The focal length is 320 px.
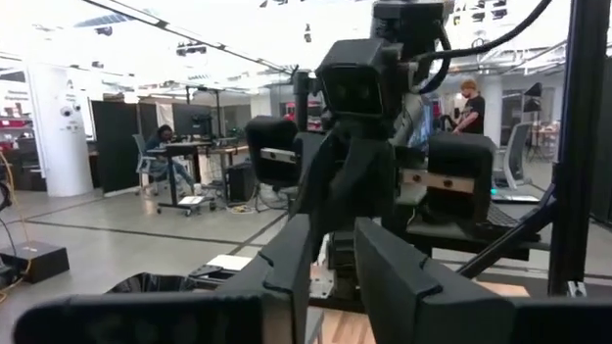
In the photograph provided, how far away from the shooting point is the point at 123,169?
4.53 meters

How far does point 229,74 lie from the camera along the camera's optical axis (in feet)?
15.50

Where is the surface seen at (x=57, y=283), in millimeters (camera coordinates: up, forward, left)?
(-861, 2413, 1918)

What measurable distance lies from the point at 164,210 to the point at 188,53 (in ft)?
7.47

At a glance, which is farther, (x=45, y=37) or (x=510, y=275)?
(x=45, y=37)

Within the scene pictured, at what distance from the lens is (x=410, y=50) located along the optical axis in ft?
0.86

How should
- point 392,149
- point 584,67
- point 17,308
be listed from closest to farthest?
point 392,149, point 584,67, point 17,308

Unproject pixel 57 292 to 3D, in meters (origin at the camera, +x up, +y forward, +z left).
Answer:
(-0.880, 2.285, 1.817)

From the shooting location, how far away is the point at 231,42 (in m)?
4.37

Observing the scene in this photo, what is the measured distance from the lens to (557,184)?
0.47m

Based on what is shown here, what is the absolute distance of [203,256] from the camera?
283.6 centimetres

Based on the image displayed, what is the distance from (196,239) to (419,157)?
129.59 inches

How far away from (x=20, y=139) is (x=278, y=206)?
364.5 cm

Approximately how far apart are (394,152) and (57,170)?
5.44 m

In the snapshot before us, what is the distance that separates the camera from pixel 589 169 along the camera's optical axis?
0.45 metres

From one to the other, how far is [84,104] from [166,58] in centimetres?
136.4

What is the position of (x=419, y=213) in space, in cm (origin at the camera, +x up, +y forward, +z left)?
(-12.7, 97.3, -35.0)

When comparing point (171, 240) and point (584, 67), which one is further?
point (171, 240)

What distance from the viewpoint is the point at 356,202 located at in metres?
0.21

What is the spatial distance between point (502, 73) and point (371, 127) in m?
4.59

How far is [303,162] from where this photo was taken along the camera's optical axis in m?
0.23

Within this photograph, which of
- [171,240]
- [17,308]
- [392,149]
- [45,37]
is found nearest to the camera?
[392,149]

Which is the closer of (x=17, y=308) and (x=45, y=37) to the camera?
(x=17, y=308)
